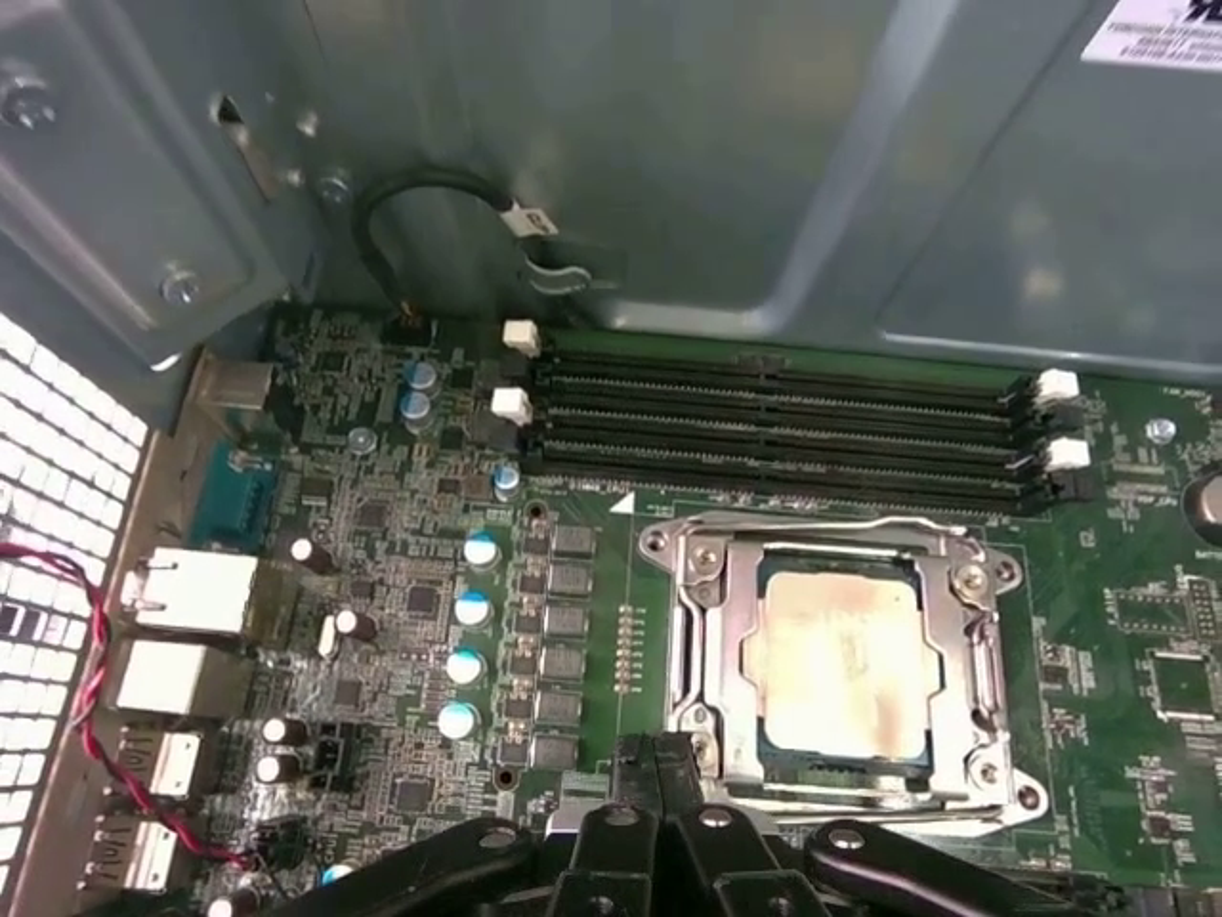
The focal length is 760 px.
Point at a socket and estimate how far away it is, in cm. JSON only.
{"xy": [711, 633], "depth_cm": 18.6}
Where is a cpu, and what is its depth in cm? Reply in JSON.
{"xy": [841, 660], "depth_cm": 18.3}
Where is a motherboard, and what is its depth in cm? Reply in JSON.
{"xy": [384, 633], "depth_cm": 18.8}
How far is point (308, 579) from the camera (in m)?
0.191
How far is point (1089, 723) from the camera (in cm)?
18.9
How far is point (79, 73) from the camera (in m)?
0.105
